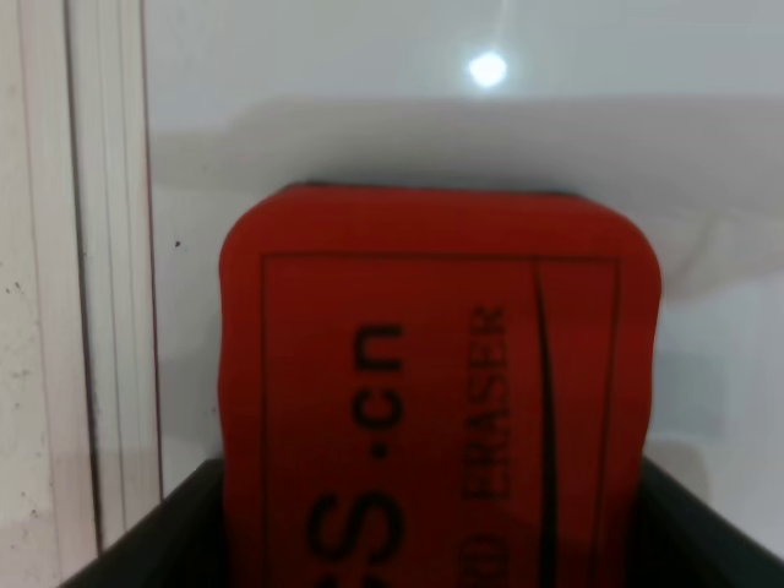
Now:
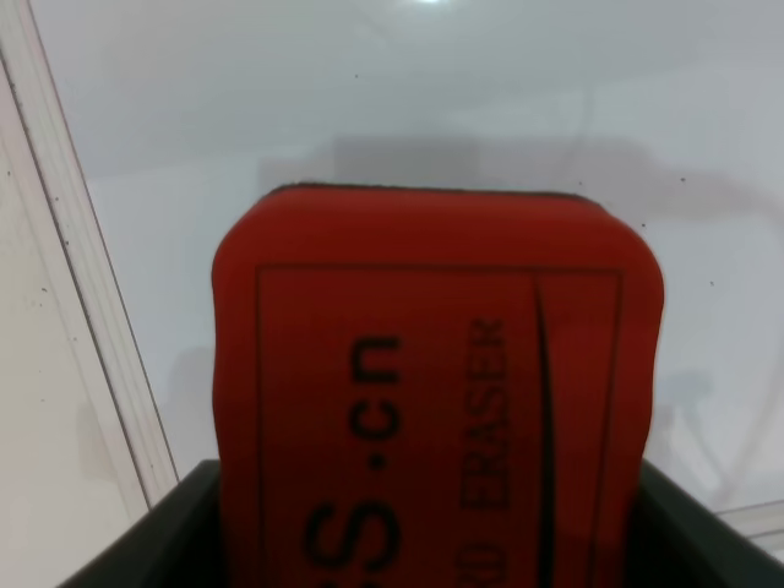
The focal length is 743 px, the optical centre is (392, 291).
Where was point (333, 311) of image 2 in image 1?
moved
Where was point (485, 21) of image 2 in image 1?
out of view
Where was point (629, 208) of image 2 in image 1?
out of view
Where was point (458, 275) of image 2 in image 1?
moved
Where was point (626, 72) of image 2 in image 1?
out of view
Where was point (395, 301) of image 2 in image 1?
moved
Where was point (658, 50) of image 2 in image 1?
out of view
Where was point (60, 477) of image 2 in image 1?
out of view
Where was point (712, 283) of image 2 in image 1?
out of view
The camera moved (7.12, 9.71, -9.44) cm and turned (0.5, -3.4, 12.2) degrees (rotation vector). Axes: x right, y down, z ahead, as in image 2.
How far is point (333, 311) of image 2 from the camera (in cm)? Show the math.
Same point in image 1: it moved, so can't triangulate
Depth ≈ 8.7 cm
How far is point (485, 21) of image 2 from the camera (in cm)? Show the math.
Same point in image 1: out of view, so can't triangulate
Depth ≈ 18.6 cm
